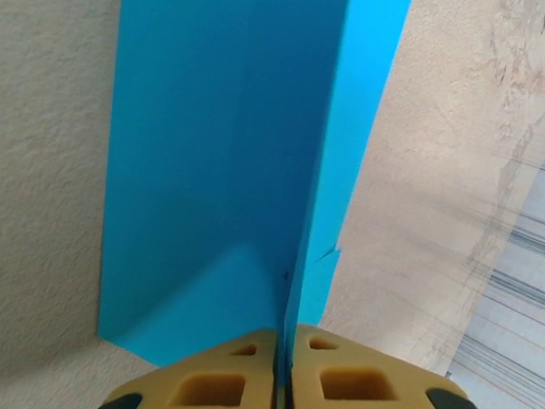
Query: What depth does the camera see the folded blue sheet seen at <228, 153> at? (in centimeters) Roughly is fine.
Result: Approximately 8 centimeters.
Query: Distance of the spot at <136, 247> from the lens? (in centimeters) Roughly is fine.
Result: Maybe 8 centimeters.
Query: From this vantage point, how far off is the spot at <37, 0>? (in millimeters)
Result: Approximately 60 millimeters.
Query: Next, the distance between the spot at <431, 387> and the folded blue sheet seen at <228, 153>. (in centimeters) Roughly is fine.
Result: Estimated: 5 centimeters.
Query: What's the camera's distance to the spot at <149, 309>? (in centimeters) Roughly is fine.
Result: It's about 9 centimeters away.
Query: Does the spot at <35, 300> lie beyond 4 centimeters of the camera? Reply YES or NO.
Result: YES
